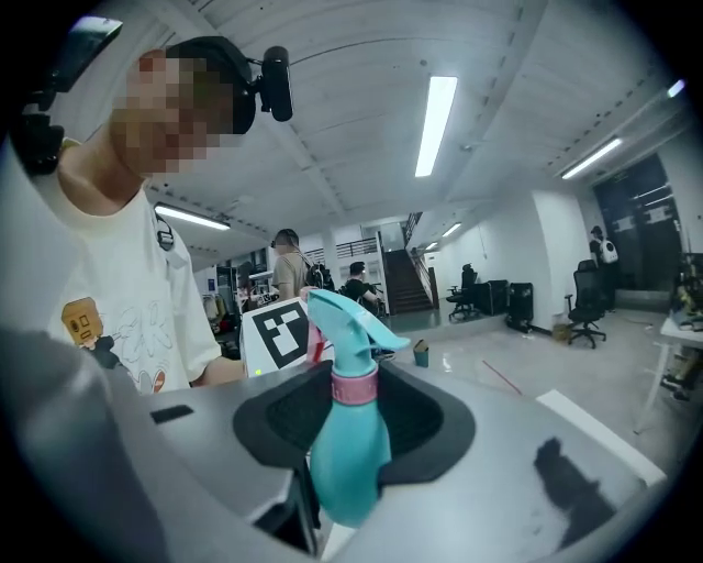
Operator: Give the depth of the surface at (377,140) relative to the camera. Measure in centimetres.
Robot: 159 centimetres.
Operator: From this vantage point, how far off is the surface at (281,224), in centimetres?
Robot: 343 centimetres.
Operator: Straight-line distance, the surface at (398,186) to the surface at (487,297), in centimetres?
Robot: 290 centimetres.
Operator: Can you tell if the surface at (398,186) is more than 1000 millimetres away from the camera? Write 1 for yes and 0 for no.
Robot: 1
